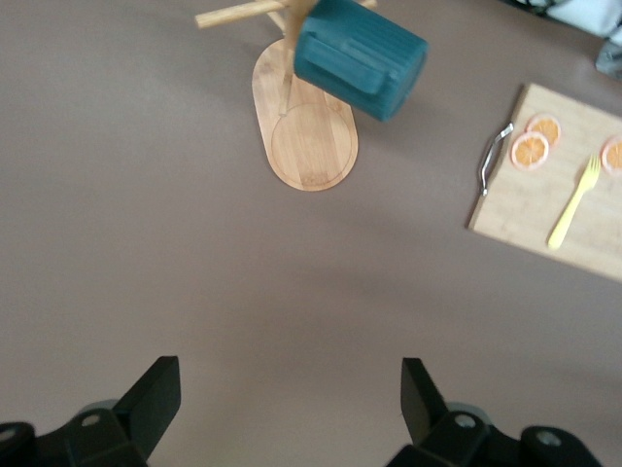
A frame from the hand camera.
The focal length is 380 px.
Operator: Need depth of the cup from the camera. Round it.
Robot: 0.34 m
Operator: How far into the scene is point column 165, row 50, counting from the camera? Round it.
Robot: 0.52 m
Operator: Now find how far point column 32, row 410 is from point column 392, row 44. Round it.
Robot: 0.76 m
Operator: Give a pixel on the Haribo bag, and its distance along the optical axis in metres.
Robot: The camera can't see the Haribo bag from here.
